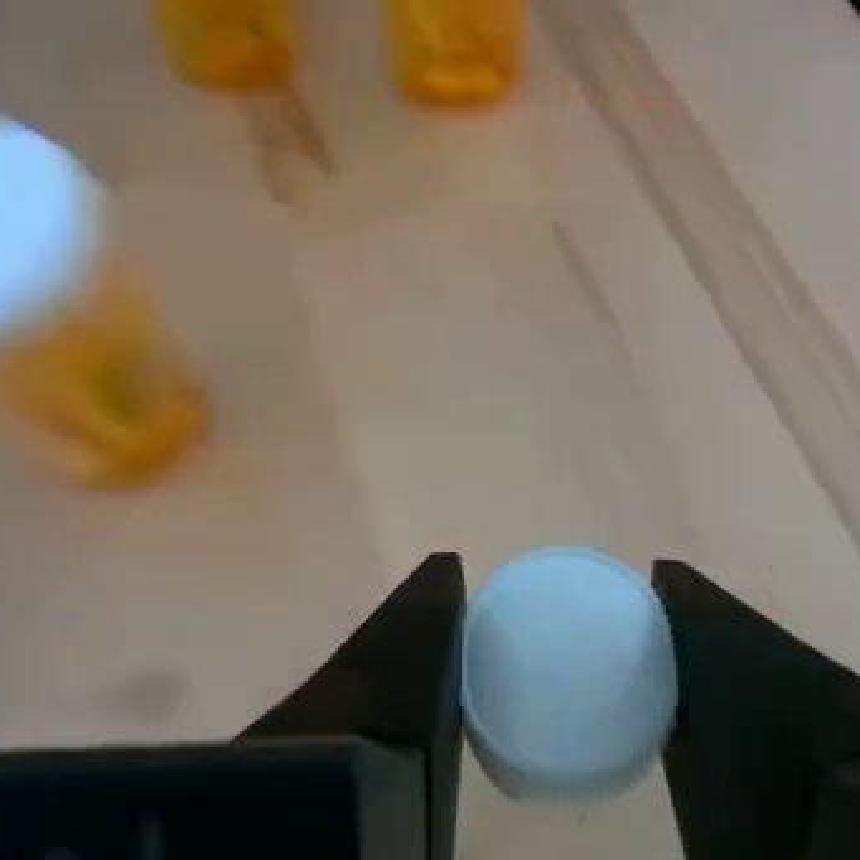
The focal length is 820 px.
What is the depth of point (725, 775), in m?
0.08
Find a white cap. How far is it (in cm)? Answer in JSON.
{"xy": [571, 689], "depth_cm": 9.1}
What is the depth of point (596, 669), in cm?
9.2
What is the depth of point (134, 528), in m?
0.18
